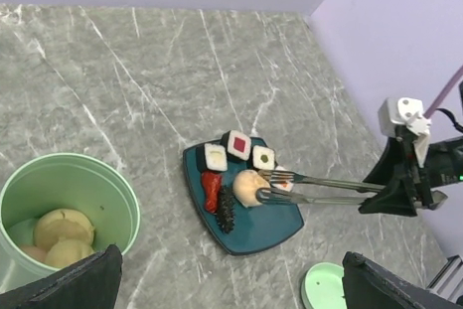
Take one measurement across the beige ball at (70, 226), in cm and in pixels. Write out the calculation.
True size ≈ 5.7 cm
Edge pixels: (33, 232), (91, 224)
Size in the image = √((91 - 33)² + (232 - 224)²) = 59 px
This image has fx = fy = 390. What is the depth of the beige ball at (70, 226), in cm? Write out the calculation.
Distance = focal length · true size / size in the image = 390 · 5.7 / 59 = 37.7 cm
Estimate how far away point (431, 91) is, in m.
0.862
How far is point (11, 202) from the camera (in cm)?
32.8
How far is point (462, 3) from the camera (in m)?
0.772
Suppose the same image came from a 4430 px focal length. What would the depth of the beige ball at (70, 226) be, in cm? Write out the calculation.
Distance = focal length · true size / size in the image = 4430 · 5.7 / 59 = 428.0 cm
